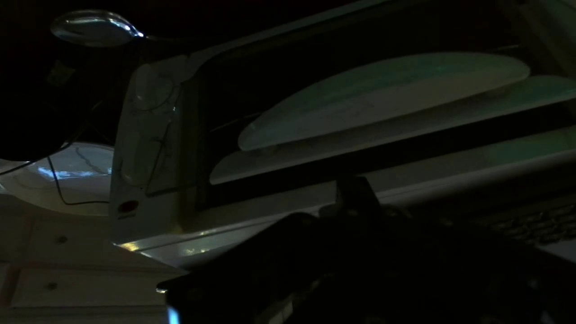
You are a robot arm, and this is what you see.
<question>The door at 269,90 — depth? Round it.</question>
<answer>Roughly 11 inches.</answer>
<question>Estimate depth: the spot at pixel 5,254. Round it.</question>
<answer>The depth is 49 inches.</answer>
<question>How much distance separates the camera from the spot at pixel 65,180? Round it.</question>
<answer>Roughly 18 inches from the viewpoint.</answer>
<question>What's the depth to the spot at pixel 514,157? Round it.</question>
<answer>Close to 8 inches.</answer>
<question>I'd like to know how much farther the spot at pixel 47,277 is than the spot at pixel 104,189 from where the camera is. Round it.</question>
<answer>Looks like 31 inches.</answer>
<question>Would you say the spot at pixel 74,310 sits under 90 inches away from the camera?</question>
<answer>Yes</answer>
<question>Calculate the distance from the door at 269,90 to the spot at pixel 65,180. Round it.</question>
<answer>My estimate is 14 inches.</answer>
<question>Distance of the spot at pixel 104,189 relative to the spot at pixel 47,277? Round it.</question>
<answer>It's about 44 inches.</answer>
